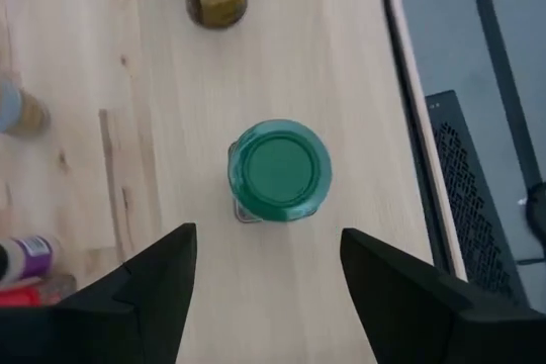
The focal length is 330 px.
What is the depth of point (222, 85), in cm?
25.5
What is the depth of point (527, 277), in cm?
120.9
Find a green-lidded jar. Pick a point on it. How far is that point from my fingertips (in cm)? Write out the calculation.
Where the fingertips would meet: at (271, 241), depth: about 10.9 cm
Green-lidded jar: at (279, 171), depth: about 14.0 cm
Ahead = object depth - fingertip depth = 14.0 - 10.9 = 3.1 cm
Right of the fingertips: about 0.7 cm
Down from the fingertips: about -2.5 cm
Total distance = sqrt(ahead^2 + right^2 + down^2) = sqrt(3.1^2 + 0.7^2 + (-2.5)^2) = 4.0 cm
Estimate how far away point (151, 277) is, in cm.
6.9
